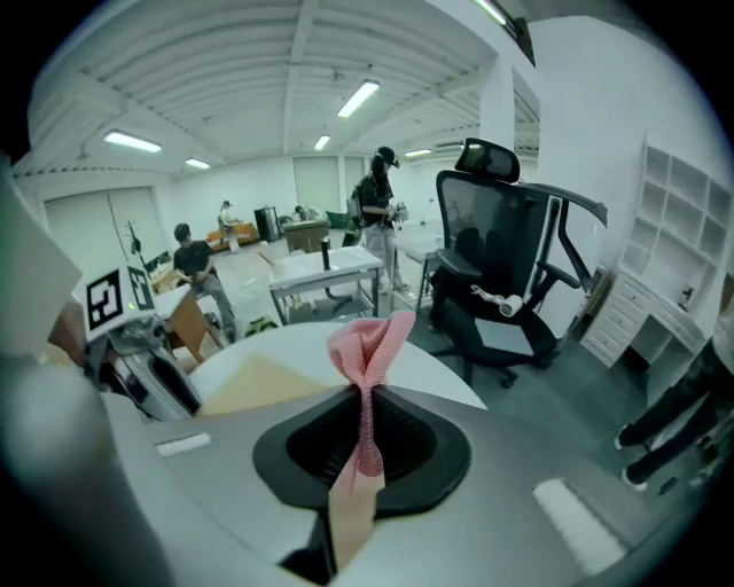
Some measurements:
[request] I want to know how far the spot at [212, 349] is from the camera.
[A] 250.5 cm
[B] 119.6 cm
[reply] [B] 119.6 cm
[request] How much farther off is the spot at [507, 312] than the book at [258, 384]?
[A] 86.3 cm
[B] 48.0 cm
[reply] [B] 48.0 cm
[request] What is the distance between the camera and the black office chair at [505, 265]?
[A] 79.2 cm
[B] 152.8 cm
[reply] [A] 79.2 cm
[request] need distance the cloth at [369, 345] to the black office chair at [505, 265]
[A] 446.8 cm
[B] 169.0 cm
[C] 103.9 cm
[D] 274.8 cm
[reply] [C] 103.9 cm
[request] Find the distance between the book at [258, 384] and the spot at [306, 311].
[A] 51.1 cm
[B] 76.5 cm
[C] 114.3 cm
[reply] [C] 114.3 cm
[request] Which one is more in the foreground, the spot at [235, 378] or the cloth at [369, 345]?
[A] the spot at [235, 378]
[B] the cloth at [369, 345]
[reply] [B] the cloth at [369, 345]
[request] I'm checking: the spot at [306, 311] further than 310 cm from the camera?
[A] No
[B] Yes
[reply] [A] No
